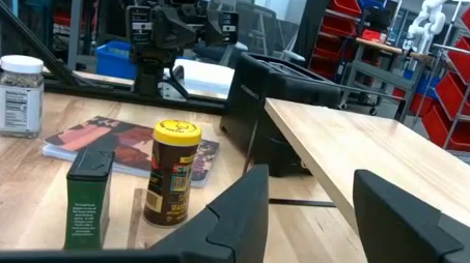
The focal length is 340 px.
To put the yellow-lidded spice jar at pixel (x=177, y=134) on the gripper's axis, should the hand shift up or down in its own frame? down
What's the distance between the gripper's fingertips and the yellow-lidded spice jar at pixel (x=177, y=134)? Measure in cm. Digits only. 25.3
